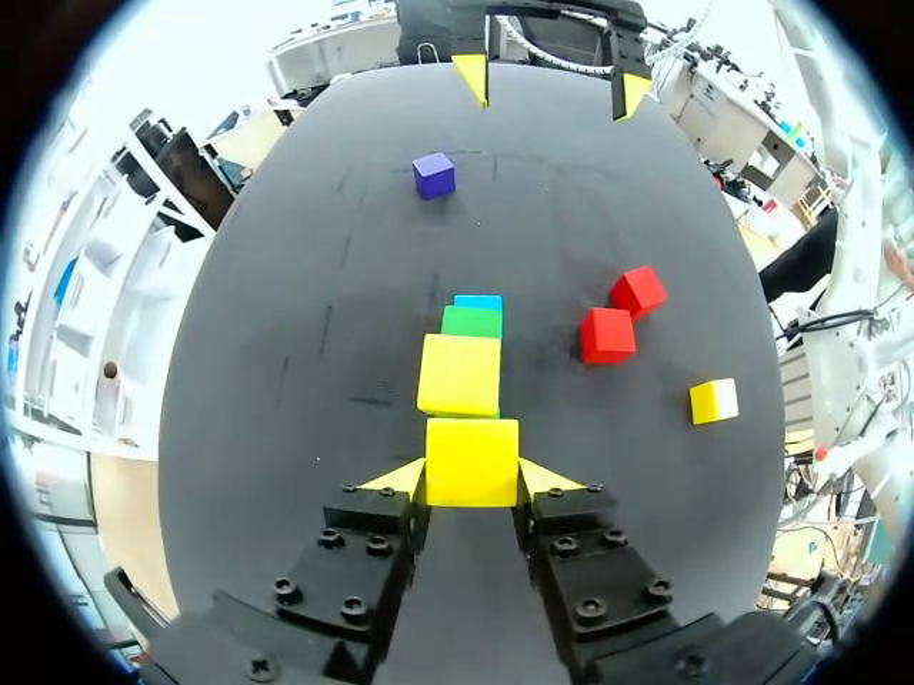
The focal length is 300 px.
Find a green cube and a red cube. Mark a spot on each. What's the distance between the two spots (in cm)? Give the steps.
Green cube: at (474, 321), depth ≈ 15.3 cm
Red cube: at (639, 291), depth ≈ 19.1 cm
Gap in the image plane ≈ 12.3 cm
Depth gap = 19.1 - 15.3 = 3.8 cm
Distance = √(gap in the image plane² + depth gap²) = √(12.3² + 3.8²) = 12.9 cm
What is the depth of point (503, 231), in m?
0.243
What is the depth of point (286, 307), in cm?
22.3
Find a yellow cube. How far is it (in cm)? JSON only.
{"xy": [471, 453], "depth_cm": 10.0}
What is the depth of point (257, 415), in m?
0.194
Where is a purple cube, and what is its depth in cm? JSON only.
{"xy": [433, 170], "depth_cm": 22.9}
